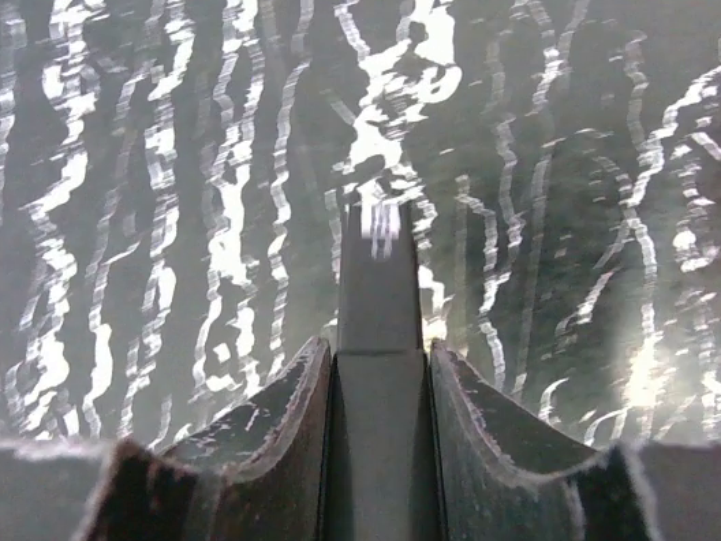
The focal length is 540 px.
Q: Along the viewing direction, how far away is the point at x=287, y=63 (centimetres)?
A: Close to 34.0 cm.
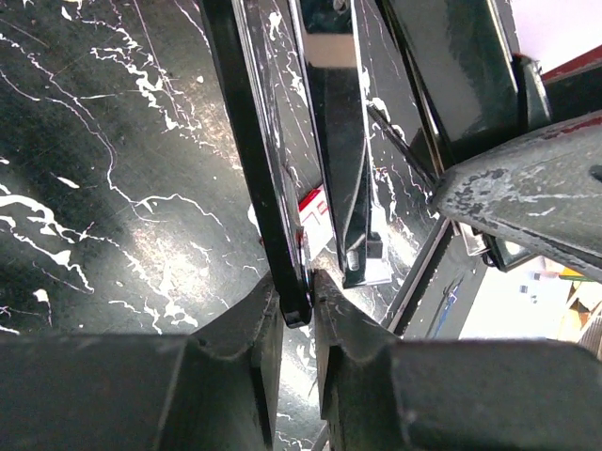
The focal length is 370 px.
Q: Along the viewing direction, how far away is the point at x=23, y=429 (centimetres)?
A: Close to 2.9 cm.
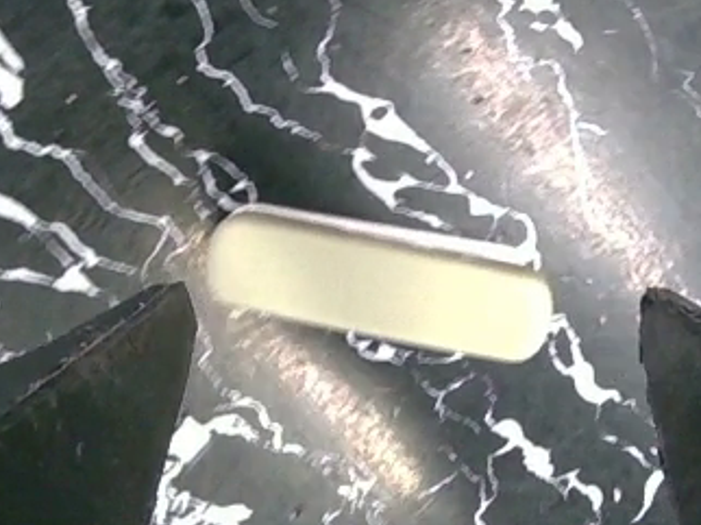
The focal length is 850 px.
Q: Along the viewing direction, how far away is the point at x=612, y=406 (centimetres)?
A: Close to 31.0 cm.
